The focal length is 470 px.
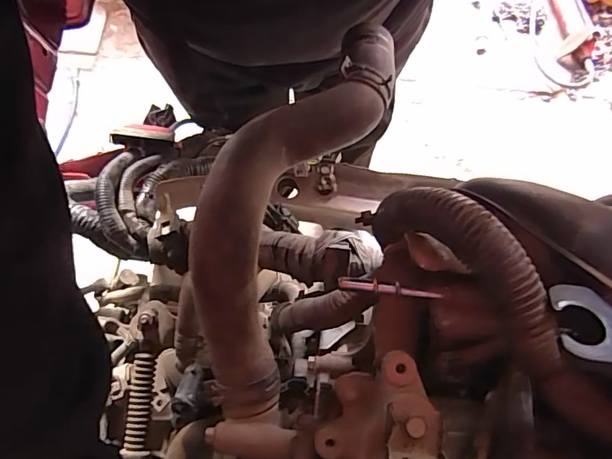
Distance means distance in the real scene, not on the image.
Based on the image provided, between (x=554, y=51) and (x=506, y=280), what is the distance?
1.571 metres

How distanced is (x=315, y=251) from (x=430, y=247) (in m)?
0.154

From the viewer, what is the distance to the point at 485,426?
0.694 ft

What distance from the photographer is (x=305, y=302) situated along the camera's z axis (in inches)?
13.45

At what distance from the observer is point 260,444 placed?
0.304 metres

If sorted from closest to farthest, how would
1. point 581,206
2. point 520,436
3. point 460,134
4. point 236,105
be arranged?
point 520,436, point 581,206, point 236,105, point 460,134

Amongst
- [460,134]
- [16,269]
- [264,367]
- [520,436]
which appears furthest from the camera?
[460,134]

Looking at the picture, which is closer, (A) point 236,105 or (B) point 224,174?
(B) point 224,174

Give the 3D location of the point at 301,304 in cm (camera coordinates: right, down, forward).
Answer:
(-0.3, 5.6, 34.7)

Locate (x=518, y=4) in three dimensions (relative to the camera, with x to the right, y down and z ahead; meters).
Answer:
(0.705, -0.746, 1.549)

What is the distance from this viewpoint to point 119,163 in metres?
0.508

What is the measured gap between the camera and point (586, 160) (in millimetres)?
1455

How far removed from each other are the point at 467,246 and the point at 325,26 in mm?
275

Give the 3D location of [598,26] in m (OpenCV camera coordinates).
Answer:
(0.904, -0.626, 1.442)

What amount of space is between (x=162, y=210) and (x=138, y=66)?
4.095 ft

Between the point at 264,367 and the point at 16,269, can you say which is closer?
the point at 16,269

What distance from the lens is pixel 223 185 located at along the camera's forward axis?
0.945 feet

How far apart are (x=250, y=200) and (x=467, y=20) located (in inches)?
59.60

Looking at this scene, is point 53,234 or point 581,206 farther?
point 53,234

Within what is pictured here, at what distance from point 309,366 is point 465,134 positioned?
123.1 centimetres

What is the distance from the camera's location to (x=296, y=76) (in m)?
0.519

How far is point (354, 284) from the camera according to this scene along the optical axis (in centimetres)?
25.3

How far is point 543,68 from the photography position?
1485 mm
